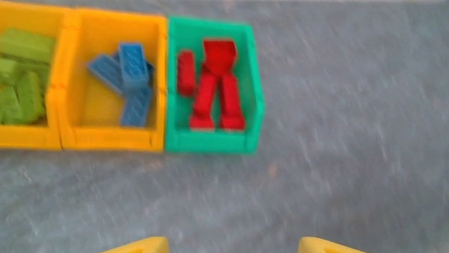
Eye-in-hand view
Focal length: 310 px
An arm moving in from the image's left side grabs the first object it reaches horizontally. Which is it, the blue brick at (135, 110) or the lime-green lego at (17, 42)?

the lime-green lego

Which direction, right or left in the image, do you nudge the lime-green lego at (17, 42) to move it farther from the blue brick at (135, 110)?

left

If a zoomed-in crop is centered on the light blue lego at (132, 59) and I want it on the lime green lego at (3, 71) instead, which way do I slide the crop, right or left?

left

Is the light blue lego at (132, 59)'s center x pixel coordinate greater than the lime green lego at (3, 71)'s?

yes

